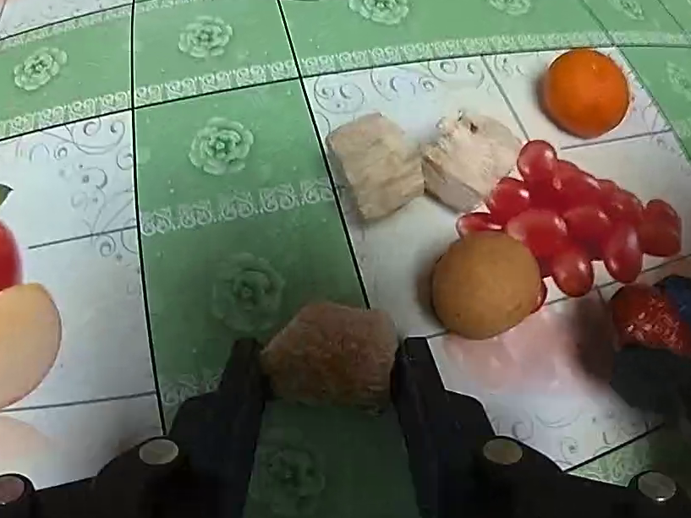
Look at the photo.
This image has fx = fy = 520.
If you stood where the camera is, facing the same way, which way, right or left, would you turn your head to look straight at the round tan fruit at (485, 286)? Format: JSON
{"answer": "right"}
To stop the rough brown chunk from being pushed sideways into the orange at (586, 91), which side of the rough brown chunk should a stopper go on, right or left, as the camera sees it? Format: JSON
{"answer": "right"}
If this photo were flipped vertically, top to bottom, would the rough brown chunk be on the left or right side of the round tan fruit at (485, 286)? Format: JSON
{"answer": "left"}
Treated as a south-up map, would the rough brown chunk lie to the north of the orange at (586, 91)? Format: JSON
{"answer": "yes"}
